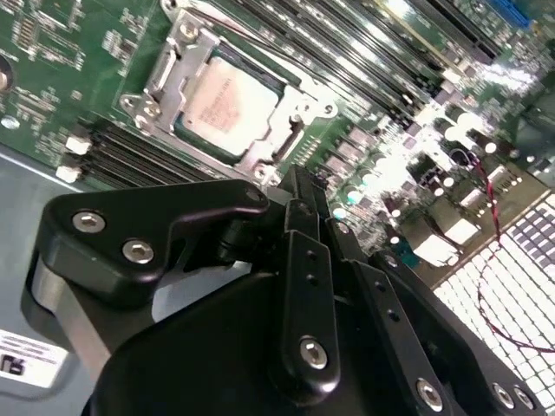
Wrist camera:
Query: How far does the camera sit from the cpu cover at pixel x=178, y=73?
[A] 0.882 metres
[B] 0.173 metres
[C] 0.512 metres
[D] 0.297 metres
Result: B
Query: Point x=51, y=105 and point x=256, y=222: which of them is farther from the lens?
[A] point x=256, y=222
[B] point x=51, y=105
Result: B
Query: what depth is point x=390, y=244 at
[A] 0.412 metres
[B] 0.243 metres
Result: B
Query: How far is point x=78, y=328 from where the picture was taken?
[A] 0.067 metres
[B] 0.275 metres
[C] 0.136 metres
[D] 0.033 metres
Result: A
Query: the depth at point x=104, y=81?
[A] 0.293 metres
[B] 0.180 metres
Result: B
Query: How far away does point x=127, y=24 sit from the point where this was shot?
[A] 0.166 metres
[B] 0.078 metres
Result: A
